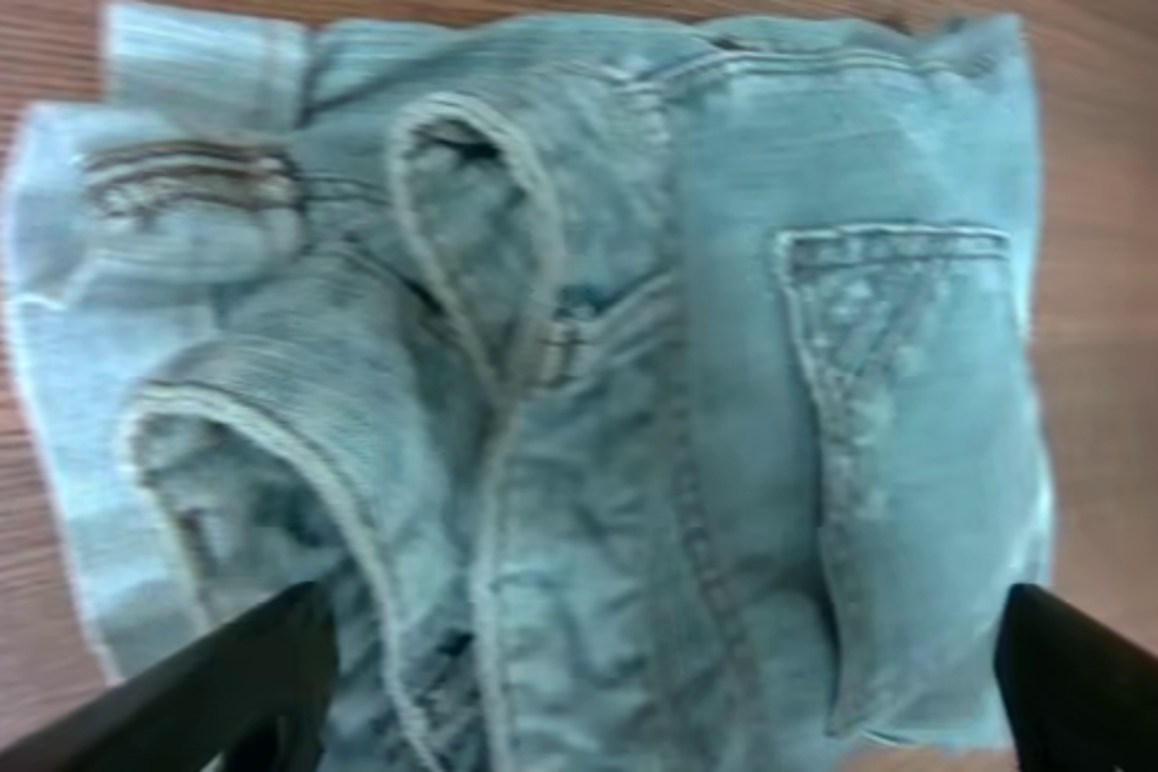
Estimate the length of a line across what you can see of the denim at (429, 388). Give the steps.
Physical size ~ 26.2 cm
Opposite edges: (17, 382), (1033, 399)
Size in pixels = sqrt((1033 - 17)**2 + (399 - 382)**2) = 1016 px
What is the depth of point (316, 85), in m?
0.167
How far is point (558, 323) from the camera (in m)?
0.120
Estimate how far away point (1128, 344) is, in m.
0.390
